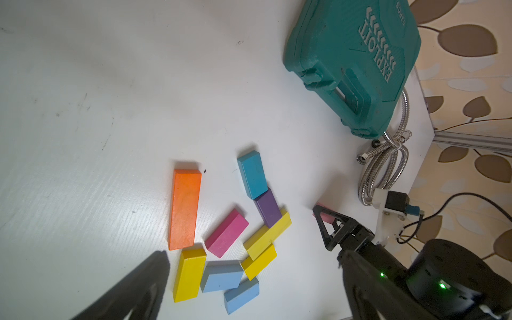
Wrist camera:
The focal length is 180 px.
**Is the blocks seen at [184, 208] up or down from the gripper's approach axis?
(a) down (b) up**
a

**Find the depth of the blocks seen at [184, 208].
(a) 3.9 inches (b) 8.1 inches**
b

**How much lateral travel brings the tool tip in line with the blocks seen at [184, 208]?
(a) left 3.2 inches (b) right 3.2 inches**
a

